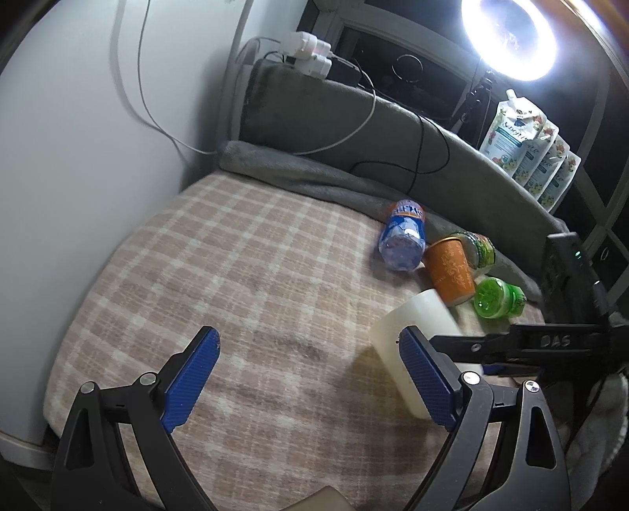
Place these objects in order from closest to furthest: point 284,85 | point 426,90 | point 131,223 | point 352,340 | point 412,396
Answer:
1. point 412,396
2. point 352,340
3. point 131,223
4. point 284,85
5. point 426,90

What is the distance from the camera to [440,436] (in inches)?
6.72

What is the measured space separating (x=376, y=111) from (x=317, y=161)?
0.143 meters

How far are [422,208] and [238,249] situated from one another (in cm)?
33.5

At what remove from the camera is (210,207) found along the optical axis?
31.1 centimetres

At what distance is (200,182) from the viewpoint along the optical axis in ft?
1.145

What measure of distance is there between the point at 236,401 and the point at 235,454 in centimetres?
4.4

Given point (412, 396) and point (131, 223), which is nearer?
point (412, 396)

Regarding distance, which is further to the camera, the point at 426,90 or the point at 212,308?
the point at 426,90

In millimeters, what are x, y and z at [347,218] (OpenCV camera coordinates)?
(60, -70, 387)

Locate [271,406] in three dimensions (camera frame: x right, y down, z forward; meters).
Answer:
(-0.030, 0.114, 0.164)

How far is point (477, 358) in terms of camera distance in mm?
121

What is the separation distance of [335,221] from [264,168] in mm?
146

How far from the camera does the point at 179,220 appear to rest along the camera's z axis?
0.908 ft

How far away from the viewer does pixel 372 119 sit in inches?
13.62

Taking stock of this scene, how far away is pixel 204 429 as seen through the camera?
134 millimetres

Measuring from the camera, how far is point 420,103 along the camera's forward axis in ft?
2.962

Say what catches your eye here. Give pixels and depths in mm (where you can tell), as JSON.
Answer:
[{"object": "orange cup", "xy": [451, 271], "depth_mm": 290}, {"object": "green-lidded container", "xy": [497, 302], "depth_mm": 288}, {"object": "ring light", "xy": [509, 35]}, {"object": "blue-labelled bottle", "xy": [402, 239], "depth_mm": 296}, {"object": "green-labelled jar", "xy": [481, 247], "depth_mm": 311}, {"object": "white wall", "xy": [79, 157]}]
